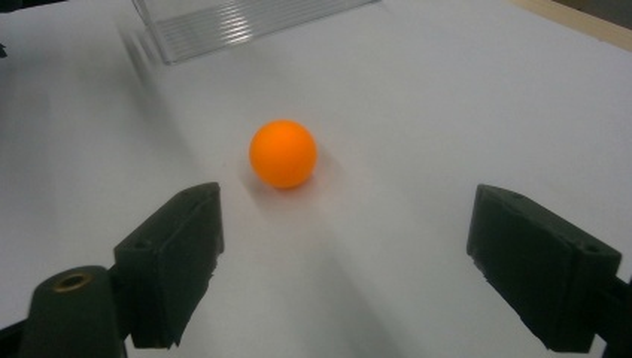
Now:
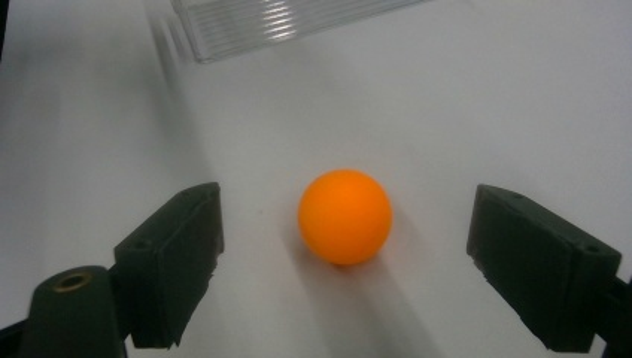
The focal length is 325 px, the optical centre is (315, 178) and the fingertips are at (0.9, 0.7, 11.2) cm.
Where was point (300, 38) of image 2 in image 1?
[251, 42]
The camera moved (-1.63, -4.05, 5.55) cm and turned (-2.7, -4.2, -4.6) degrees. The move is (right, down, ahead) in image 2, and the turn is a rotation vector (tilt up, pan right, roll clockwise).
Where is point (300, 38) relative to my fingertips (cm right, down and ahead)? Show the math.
Same point in image 1: (251, 42)
Lens distortion: small
With the camera's turn undone = (251, 42) rotated by (2.7, 4.2, 4.6) degrees = (286, 21)
Shift in y = 21 - 38 = -17 px
Pixels from centre = 21 - 178 = -157 px
Depth = (focal length × move down - pixels from centre × move ahead) / shift = (325 × (-4.05) - (-157) × 5.55) / (-17) = (-1316.25 - (-871.35)) / (-17) = -444.9 / (-17) = 26.2 cm
Right of the camera = (x - centre x) × depth / focal length = (300 - 315) × 26.2 / 325 = -1.2 cm
Down from the camera = (y - centre y) × depth / focal length = (38 - 178) × 26.2 / 325 = -11.3 cm
Offset = (right, down, depth) - fingertips = (-1.2, -11.3, 26.2) - (0.9, 0.7, 11.2) = (-2.1, -12.0, 15.0) cm
Between the fingers? no
